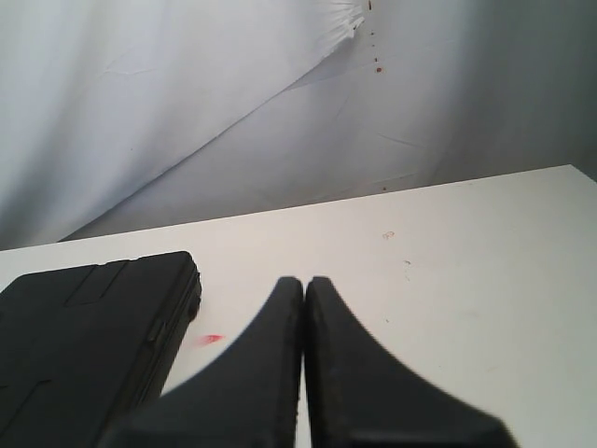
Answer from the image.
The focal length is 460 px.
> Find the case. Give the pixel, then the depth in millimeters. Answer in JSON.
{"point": [85, 337], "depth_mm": 412}
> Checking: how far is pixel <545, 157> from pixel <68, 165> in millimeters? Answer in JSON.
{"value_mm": 957}
